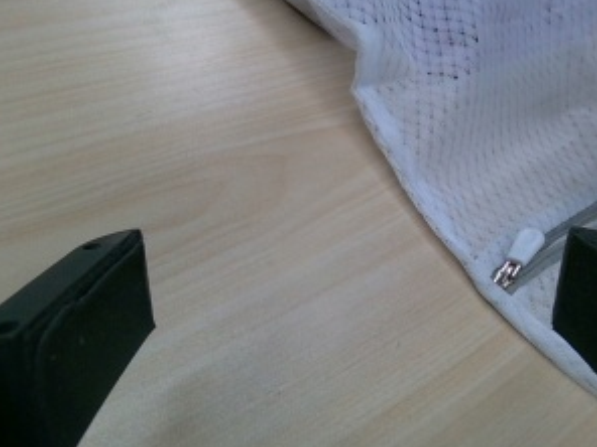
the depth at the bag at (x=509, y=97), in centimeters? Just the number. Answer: 22.0
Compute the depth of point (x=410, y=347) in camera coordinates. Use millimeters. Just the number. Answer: 157
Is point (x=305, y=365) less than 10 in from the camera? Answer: Yes.
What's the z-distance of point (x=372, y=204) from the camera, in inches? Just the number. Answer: 7.4
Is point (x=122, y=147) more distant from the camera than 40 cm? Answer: No.
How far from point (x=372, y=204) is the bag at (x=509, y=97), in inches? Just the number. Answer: 3.9
